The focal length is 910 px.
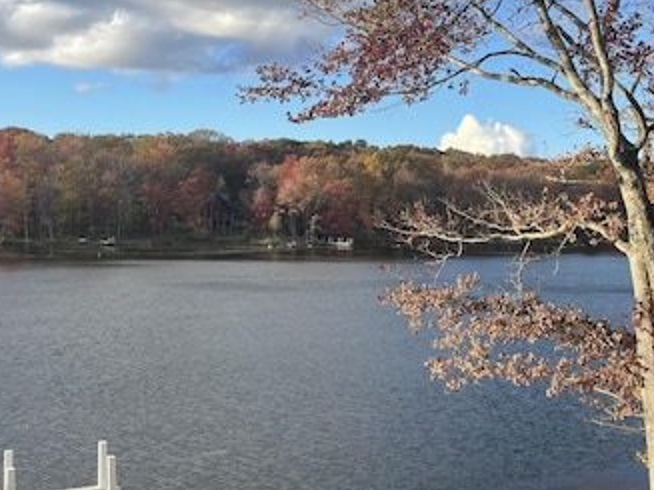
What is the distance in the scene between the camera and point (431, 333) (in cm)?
4733

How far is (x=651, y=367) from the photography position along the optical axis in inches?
408

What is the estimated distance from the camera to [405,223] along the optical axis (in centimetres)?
1196

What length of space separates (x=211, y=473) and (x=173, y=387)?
11.1 m

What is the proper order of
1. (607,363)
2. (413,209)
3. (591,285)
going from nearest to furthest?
(607,363), (413,209), (591,285)

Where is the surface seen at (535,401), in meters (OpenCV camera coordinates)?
(7.31, 5.49, 31.54)

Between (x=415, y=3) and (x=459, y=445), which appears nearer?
(x=415, y=3)

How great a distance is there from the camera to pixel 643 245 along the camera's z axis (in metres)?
10.3

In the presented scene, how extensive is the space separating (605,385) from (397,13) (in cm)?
511

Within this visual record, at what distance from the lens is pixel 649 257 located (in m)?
10.2

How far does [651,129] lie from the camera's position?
10.5m

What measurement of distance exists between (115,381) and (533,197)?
26281 millimetres

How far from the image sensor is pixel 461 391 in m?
33.0

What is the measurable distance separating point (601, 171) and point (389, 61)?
14.4ft

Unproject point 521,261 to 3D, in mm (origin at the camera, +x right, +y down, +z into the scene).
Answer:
(2410, 200, 11156)

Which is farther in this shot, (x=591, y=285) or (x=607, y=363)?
(x=591, y=285)

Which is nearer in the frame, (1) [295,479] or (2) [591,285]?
(1) [295,479]

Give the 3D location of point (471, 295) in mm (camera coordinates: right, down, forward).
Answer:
(1736, 602, 10883)

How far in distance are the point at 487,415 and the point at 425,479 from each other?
7.04 metres

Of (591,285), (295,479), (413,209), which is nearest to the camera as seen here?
(413,209)

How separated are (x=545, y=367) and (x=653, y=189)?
4473 mm

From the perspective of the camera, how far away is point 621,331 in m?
10.6

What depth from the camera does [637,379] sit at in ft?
34.8
